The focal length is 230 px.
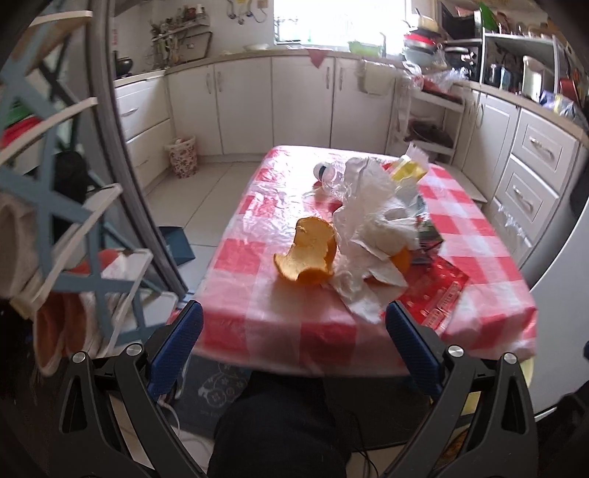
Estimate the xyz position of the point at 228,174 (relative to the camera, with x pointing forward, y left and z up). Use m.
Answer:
(1.382, 0.422, 0.422)

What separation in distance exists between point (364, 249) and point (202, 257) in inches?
30.64

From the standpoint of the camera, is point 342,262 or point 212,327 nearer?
point 212,327

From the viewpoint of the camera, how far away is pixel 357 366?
0.680ft

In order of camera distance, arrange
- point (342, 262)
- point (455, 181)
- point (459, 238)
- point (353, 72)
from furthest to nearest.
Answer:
point (353, 72) → point (455, 181) → point (459, 238) → point (342, 262)

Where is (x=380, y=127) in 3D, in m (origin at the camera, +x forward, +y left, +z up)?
(1.199, -0.533, 0.691)

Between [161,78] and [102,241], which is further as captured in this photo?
[161,78]

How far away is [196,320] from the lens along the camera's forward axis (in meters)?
0.101

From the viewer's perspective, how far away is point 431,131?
1.029 meters

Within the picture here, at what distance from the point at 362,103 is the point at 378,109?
4.28 inches

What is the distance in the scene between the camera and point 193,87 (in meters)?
1.118

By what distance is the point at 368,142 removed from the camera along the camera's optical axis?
1284 mm

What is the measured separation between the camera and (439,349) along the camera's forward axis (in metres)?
0.066

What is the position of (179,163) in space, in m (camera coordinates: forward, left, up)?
(1.299, 0.749, 0.502)

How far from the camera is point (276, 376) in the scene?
0.231 m

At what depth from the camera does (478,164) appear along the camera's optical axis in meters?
0.804

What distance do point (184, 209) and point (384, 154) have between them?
49.30 inches

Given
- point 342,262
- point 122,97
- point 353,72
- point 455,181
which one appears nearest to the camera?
point 342,262

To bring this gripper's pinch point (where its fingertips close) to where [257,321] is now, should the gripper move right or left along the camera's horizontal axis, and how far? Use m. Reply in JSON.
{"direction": "left", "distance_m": 0.035}

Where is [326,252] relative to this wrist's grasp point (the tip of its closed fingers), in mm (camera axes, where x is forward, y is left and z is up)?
(93, -33, 22)

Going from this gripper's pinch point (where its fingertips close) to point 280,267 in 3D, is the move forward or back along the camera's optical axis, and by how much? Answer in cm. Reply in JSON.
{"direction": "forward", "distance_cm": 9.7}

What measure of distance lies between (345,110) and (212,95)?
83.9 centimetres

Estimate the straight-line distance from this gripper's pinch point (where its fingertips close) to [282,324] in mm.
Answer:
90

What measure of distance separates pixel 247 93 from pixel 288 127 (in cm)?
34.0

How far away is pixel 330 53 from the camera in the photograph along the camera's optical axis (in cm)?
94.6

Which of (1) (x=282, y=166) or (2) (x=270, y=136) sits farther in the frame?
(2) (x=270, y=136)

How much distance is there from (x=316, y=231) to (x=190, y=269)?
28.48 inches
